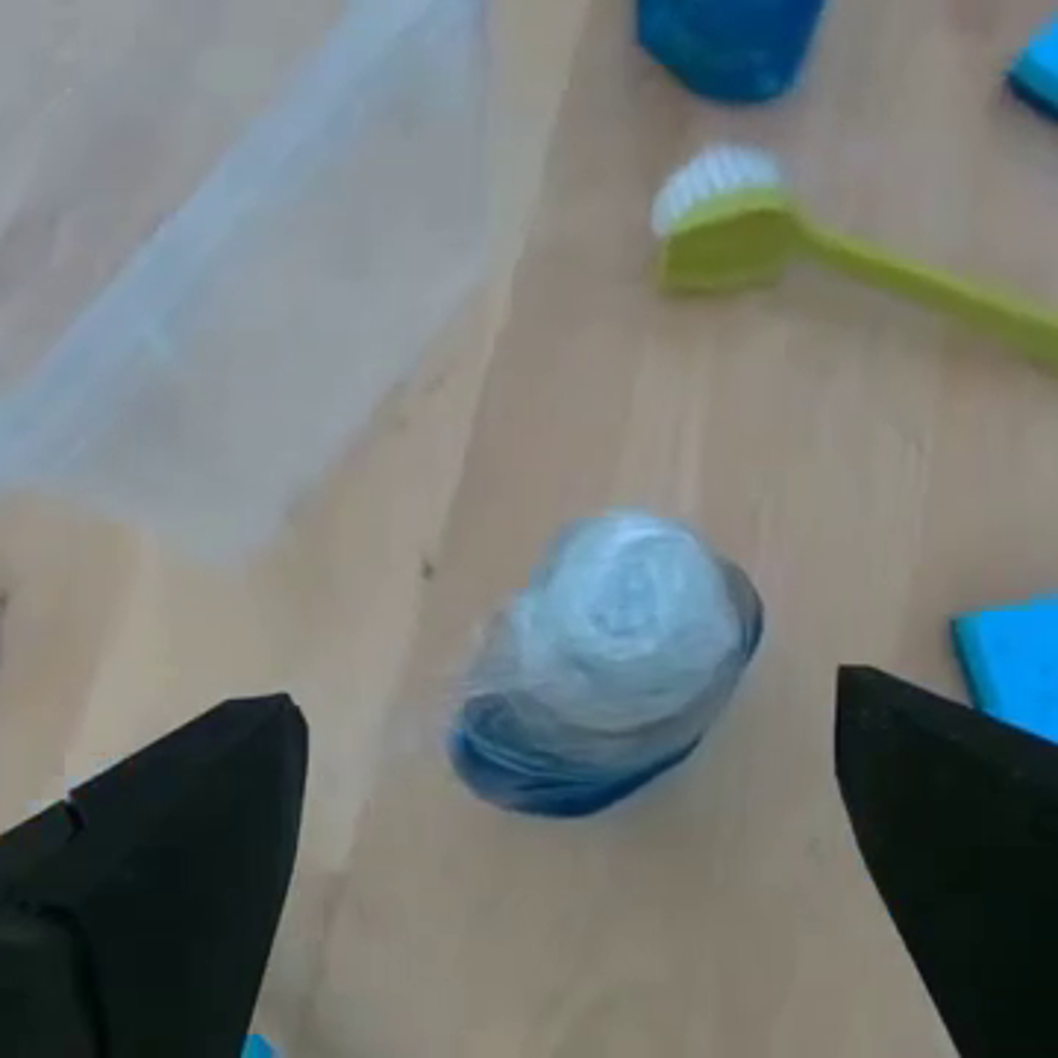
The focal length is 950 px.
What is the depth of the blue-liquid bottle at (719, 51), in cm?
31.7
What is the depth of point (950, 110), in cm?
32.2
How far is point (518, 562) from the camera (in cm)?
29.1
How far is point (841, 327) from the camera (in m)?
0.303
